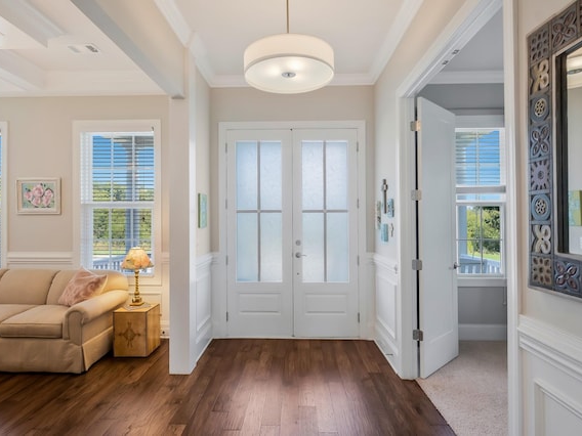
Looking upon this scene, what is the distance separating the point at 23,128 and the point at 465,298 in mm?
5507

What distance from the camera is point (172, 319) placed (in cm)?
326

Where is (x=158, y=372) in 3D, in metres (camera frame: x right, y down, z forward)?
(-1.21, 1.40, 3.26)

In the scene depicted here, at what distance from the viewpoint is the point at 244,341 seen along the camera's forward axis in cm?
408

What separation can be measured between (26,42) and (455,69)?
13.5 feet

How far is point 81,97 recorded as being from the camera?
420cm

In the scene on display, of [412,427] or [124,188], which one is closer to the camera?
[412,427]

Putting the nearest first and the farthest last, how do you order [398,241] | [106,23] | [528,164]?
[528,164]
[106,23]
[398,241]

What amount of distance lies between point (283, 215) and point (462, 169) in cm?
209

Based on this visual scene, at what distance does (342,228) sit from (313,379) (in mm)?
1720

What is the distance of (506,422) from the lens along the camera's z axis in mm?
2457

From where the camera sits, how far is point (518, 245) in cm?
155

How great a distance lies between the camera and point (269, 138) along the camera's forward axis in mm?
4186

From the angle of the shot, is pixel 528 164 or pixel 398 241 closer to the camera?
pixel 528 164

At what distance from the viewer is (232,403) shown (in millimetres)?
2711

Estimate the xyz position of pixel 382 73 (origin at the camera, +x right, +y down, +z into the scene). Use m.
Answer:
(0.95, -1.51, 3.80)

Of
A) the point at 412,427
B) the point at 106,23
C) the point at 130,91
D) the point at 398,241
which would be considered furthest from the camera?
the point at 130,91

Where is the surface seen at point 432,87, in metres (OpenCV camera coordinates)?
(1.57, -1.45, 4.07)

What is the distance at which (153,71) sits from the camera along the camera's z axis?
2.63m

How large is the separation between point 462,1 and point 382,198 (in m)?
2.00

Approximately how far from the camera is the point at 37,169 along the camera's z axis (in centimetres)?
420

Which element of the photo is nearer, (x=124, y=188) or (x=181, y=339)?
(x=181, y=339)

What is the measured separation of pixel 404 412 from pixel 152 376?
212 centimetres
